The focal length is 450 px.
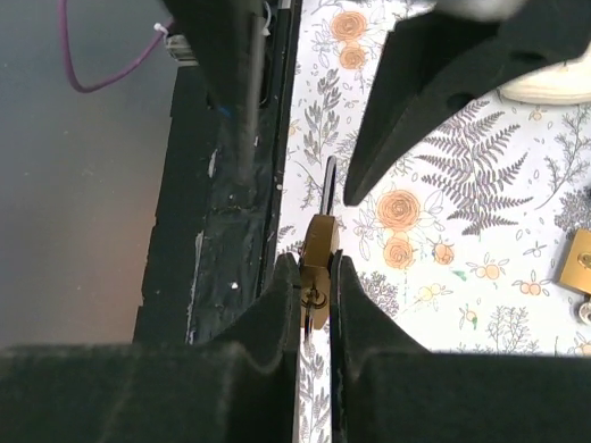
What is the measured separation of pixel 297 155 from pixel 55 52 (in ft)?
1.164

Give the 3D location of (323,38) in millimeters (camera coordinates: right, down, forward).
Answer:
(30, -200, 478)

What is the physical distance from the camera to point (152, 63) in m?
0.525

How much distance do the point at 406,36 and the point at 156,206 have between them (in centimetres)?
37.5

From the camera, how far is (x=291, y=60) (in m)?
0.481

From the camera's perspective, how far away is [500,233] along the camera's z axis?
38.4 centimetres

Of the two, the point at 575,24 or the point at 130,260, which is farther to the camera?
the point at 130,260

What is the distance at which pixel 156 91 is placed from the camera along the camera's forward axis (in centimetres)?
51.3

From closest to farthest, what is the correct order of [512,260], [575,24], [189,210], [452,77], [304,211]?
[575,24] → [452,77] → [512,260] → [304,211] → [189,210]

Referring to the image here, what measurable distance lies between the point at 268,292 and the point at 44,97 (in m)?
0.556

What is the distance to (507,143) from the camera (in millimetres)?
403

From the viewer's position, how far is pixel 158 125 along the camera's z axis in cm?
49.9

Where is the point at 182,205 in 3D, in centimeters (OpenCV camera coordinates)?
(-11.5, -1.7, 46.4)

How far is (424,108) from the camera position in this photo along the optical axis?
136 mm

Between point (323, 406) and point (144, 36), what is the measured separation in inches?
18.04

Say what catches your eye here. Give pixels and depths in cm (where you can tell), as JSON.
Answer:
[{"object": "key", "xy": [314, 297]}, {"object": "small brass padlock", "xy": [321, 250], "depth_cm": 14.3}]

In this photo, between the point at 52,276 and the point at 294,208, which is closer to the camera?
the point at 294,208

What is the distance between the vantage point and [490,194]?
395mm
